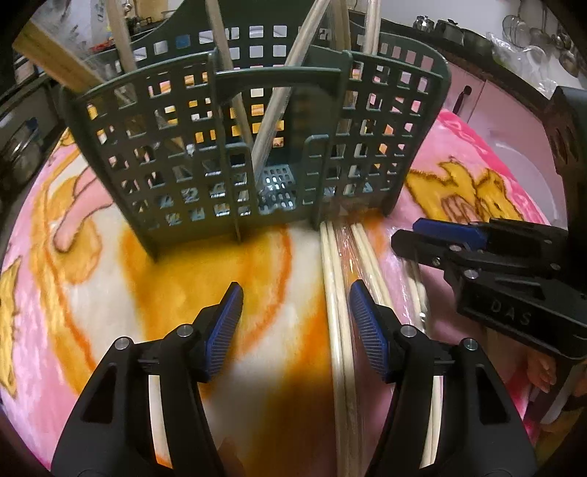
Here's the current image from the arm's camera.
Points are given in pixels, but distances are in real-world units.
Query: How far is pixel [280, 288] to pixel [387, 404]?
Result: 9.0 cm.
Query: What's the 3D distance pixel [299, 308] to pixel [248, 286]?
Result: 3.0 cm.
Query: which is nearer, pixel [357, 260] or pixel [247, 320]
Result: Pixel [247, 320].
